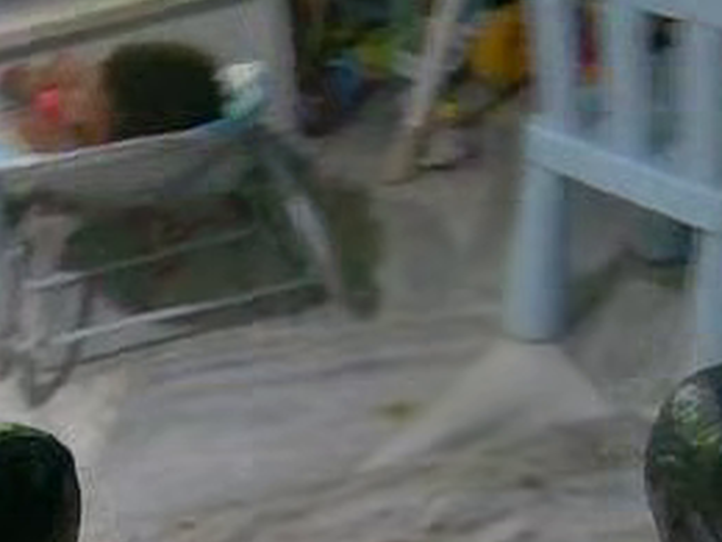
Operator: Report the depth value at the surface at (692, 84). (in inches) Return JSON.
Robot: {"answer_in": 42.7}
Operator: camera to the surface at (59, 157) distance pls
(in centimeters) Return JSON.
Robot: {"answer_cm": 118.0}
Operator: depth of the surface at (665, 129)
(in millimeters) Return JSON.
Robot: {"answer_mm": 1193}
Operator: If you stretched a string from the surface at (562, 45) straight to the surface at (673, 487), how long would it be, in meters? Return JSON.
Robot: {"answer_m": 1.149}
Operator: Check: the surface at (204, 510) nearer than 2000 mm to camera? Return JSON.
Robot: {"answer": true}
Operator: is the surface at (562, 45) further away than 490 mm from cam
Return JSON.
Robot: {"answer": true}
